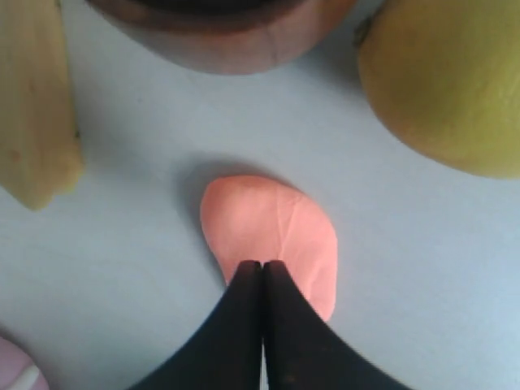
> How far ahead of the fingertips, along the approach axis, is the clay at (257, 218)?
~2.8 centimeters
